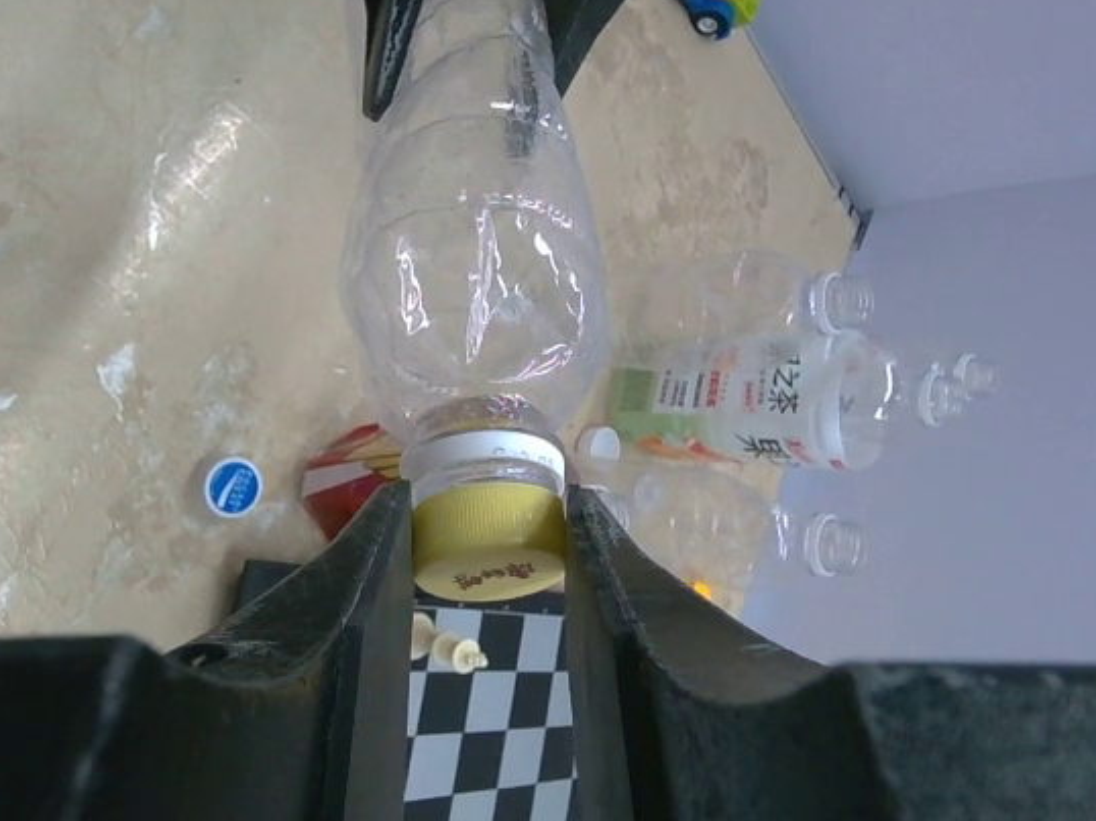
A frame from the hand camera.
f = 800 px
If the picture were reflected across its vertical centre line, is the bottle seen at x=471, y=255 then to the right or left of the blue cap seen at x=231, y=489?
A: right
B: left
B
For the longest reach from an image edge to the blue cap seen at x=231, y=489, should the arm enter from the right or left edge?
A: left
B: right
B
